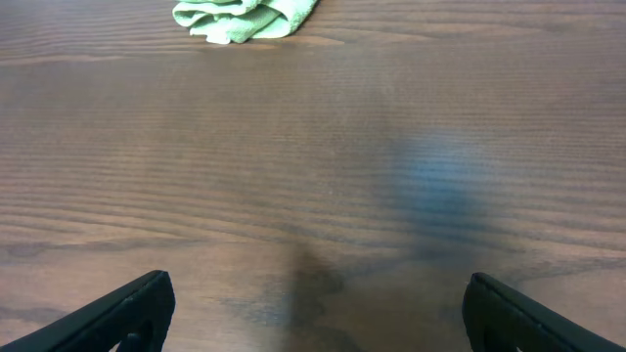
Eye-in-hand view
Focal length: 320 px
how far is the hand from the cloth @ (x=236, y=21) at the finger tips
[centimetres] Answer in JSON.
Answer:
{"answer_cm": 26.2}
